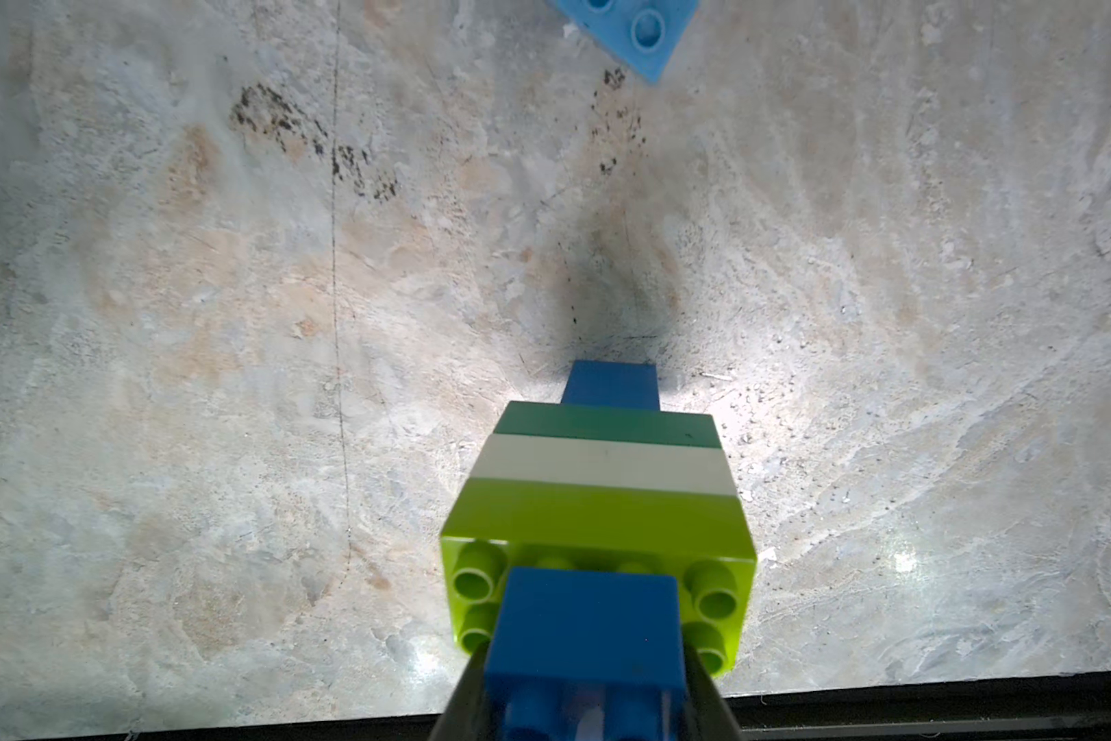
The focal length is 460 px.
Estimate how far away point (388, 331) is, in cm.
17.7
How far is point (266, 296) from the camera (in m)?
0.18
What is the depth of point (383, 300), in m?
0.17
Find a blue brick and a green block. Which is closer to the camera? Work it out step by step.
Blue brick: at (584, 663), depth: about 7.3 cm
Green block: at (516, 524), depth: about 9.4 cm
Depths: 7.3 < 9.4
Answer: blue brick
